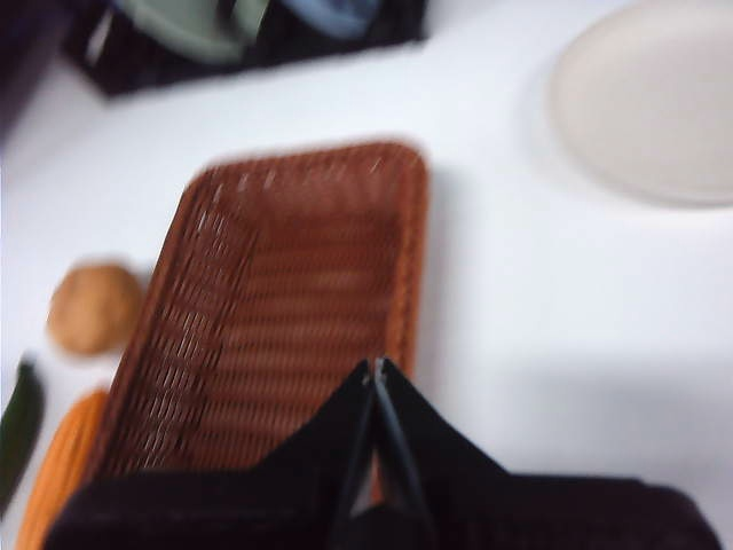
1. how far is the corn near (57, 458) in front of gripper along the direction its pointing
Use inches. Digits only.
5.9
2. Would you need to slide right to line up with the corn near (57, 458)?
No.
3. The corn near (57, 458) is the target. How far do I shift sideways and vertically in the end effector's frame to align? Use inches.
left: 7.6, down: 5.8
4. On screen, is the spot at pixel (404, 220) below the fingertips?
No.
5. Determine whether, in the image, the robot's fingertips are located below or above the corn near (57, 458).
Above.
